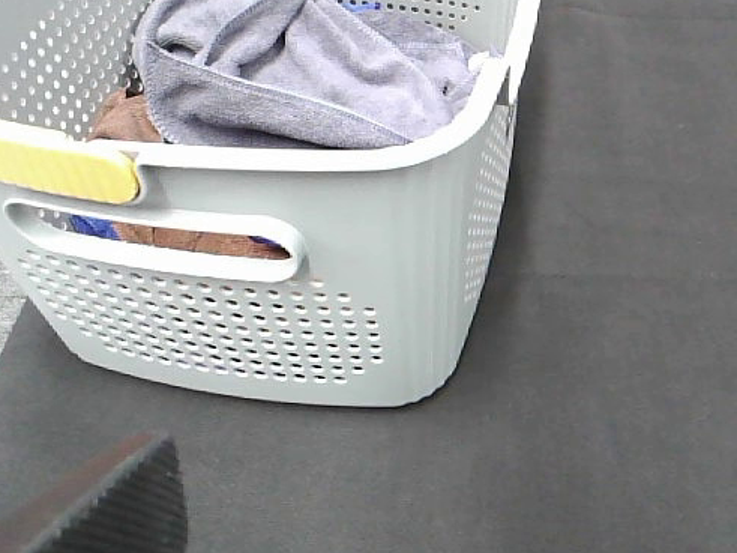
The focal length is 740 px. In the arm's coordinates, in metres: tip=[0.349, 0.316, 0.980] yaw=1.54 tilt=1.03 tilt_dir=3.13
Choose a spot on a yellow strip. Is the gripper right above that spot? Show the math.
Yellow strip: at (60, 170)
Spot straight below the gripper: below the picture
Offset right in the picture: about -0.141 m
Offset up in the picture: about 0.140 m
Picture right, in the arm's axes = (cos(yaw), sin(yaw)) = (cos(1.54), sin(1.54)) = (0.031, 1.000)
Picture up, in the arm's axes = (-sin(yaw), cos(yaw)) = (-1.000, 0.031)
Move = offset right * picture right + offset up * picture up = -0.141 * (0.031, 1.000) + 0.140 * (-1.000, 0.031) = (-0.144, -0.137) m
New position = tip + move = (0.349, 0.316) + (-0.144, -0.137) = (0.205, 0.179) m
Length of the move = sqrt((-0.144)^2 + (-0.137)^2) = 0.199 m
Lined up (within 0.02 m)? 0.199 >= 0.02, so no
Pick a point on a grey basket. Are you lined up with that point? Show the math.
Grey basket: at (370, 301)
Spot straight below the gripper: below the picture
Offset right in the picture: about -0.043 m
Offset up in the picture: about 0.141 m
Picture right, in the arm's axes = (cos(yaw), sin(yaw)) = (cos(1.54), sin(1.54)) = (0.031, 1.000)
Picture up, in the arm's axes = (-sin(yaw), cos(yaw)) = (-1.000, 0.031)
Move = offset right * picture right + offset up * picture up = -0.043 * (0.031, 1.000) + 0.141 * (-1.000, 0.031) = (-0.142, -0.039) m
New position = tip + move = (0.349, 0.316) + (-0.142, -0.039) = (0.207, 0.277) m
Length of the move = sqrt((-0.142)^2 + (-0.039)^2) = 0.147 m
Lined up (within 0.02 m)? 0.147 >= 0.02, so no
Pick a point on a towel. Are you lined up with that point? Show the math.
Towel: at (294, 68)
Spot straight below the gripper: below the picture
Offset right in the picture: about -0.123 m
Offset up in the picture: about 0.384 m
Picture right, in the arm's axes = (cos(yaw), sin(yaw)) = (cos(1.54), sin(1.54)) = (0.031, 1.000)
Picture up, in the arm's axes = (-sin(yaw), cos(yaw)) = (-1.000, 0.031)
Move = offset right * picture right + offset up * picture up = -0.123 * (0.031, 1.000) + 0.384 * (-1.000, 0.031) = (-0.388, -0.111) m
New position = tip + move = (0.349, 0.316) + (-0.388, -0.111) = (-0.039, 0.205) m
Length of the move = sqrt((-0.388)^2 + (-0.111)^2) = 0.404 m
Lined up (within 0.02 m)? 0.404 >= 0.02, so no
